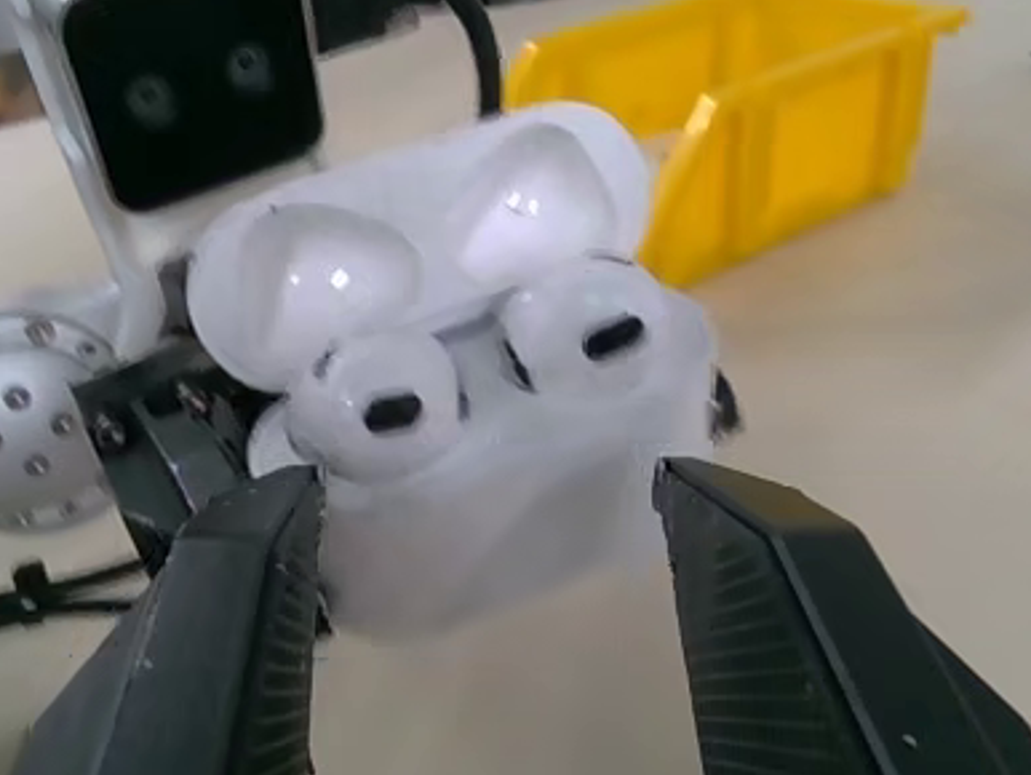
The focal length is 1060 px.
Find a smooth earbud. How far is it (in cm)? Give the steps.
Pixel: (377, 410)
Opposite edges: (287, 408), (463, 408)
Size in the image = 463 - 287 = 176 px
True size ≈ 2.1 cm
Distance from the camera = focal length · true size / size in the image = 1060 · 2.1 / 176 = 12.6 cm
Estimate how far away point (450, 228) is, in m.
0.130
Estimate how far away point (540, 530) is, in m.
0.129
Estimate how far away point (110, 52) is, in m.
0.162
